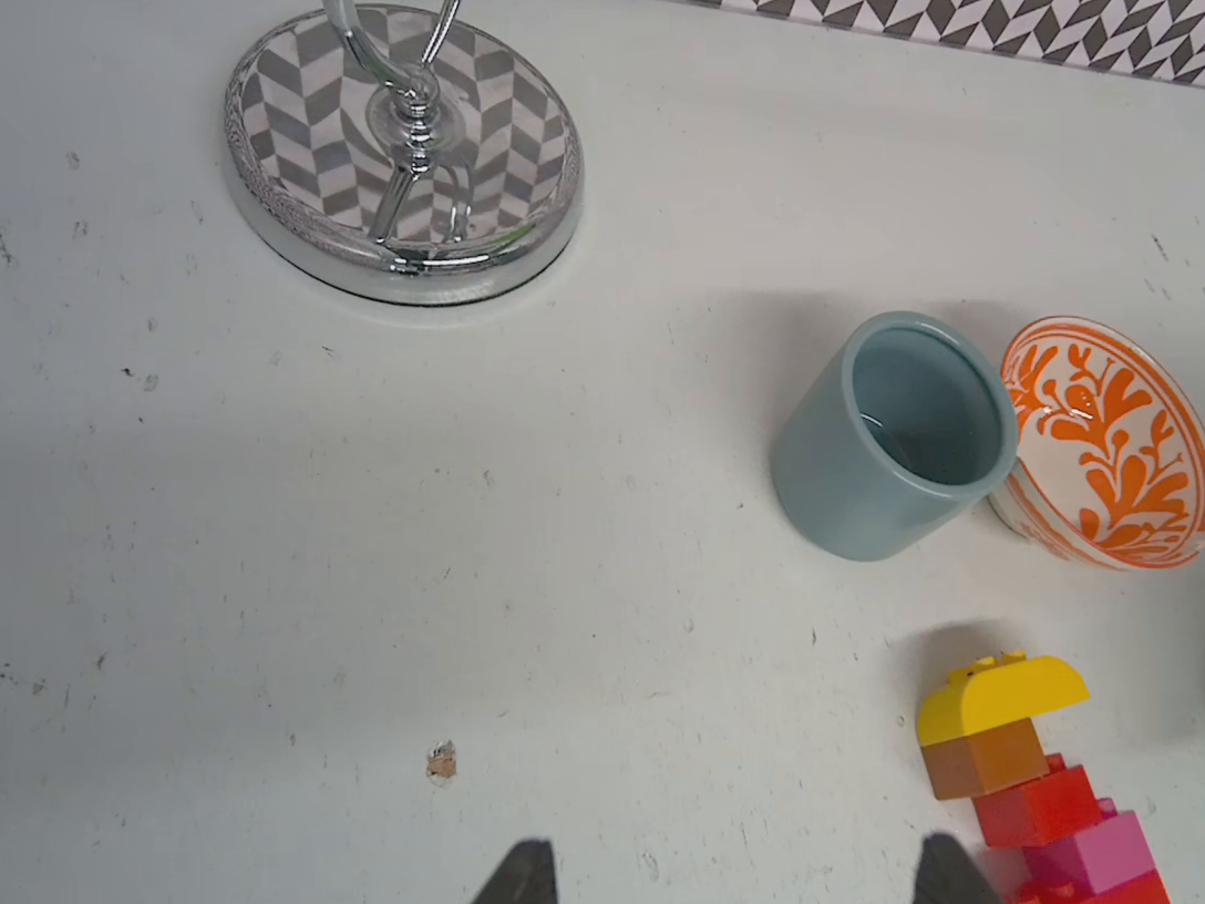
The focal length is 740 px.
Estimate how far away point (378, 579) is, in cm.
26.1
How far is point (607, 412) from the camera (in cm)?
31.7
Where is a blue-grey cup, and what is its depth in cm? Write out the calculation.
Location: (910, 376)
Edges: (802, 532), (981, 353)
Span in pixels = sqrt((981 - 802)**2 + (532 - 353)**2) = 253 px
Actual span ~ 9.8 cm
Depth = focal length * actual span / span in pixels = 740 * 9.8 / 253 = 28.7 cm
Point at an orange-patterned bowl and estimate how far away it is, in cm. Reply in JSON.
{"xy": [1110, 491], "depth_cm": 36.6}
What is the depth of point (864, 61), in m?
0.490
